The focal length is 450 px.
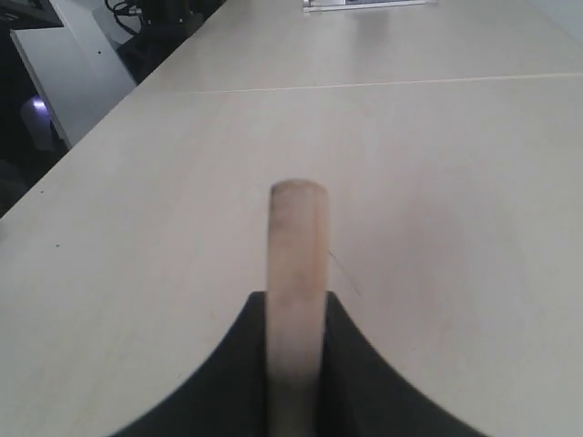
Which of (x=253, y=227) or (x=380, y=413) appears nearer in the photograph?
(x=380, y=413)

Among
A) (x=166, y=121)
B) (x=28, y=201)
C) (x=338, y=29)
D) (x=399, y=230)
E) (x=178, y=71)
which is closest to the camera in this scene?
(x=399, y=230)

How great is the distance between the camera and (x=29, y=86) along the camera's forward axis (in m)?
1.405

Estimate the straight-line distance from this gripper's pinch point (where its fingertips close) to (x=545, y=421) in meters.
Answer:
0.213

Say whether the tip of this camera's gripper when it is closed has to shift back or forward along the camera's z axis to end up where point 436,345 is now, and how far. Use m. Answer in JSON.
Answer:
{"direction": "forward", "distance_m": 0.176}

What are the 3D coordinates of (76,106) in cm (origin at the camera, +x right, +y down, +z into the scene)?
(-59.7, -26.4, 127.0)

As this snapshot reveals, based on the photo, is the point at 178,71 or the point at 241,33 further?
the point at 241,33

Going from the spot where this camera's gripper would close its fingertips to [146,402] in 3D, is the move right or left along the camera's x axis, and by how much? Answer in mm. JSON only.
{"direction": "left", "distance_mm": 89}

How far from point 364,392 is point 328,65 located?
0.711 meters

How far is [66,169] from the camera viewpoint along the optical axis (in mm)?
542

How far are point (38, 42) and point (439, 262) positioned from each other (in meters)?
1.219

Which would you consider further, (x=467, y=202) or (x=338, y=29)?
(x=338, y=29)

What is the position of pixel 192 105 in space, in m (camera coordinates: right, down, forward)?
(-0.142, -0.140, 0.660)

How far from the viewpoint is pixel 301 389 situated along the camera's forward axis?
0.086m

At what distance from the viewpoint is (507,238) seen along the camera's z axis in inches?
14.55

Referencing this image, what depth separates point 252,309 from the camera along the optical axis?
0.110m

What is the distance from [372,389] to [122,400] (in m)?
0.261

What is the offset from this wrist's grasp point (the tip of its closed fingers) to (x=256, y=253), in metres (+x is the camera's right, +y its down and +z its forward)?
(-0.028, 0.014, 0.265)

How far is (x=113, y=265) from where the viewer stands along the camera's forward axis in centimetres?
39.3

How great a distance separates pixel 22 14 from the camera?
1.145 meters

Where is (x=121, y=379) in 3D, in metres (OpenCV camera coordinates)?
(-0.111, 0.119, 0.300)

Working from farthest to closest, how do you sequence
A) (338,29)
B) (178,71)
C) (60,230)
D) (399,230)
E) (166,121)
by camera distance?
(338,29) > (178,71) > (166,121) > (60,230) > (399,230)

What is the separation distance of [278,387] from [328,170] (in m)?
0.401

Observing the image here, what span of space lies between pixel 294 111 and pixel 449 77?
0.230 metres

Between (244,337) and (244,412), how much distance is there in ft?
0.078

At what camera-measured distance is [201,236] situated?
41.2cm

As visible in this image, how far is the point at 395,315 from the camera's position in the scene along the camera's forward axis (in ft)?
1.043
